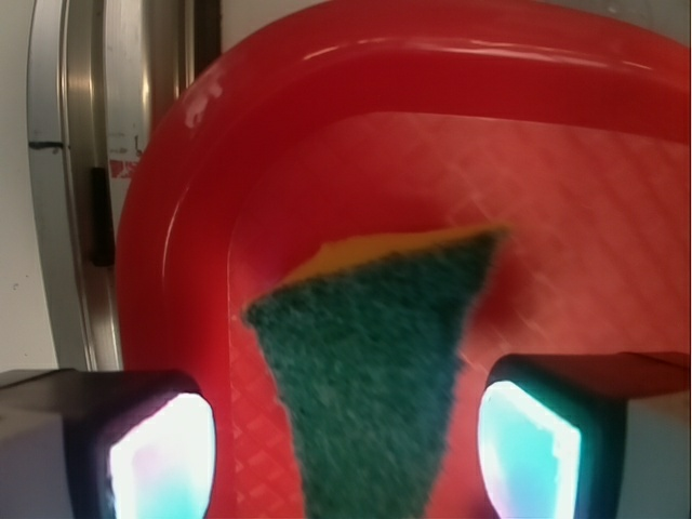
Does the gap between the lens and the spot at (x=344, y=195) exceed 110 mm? No.
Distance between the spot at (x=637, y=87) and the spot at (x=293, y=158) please 69 mm.
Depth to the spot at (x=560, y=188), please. 77 mm.
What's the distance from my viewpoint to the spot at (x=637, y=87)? 61 mm.
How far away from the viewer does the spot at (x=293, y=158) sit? 77 mm.
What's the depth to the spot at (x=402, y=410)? 58 mm.
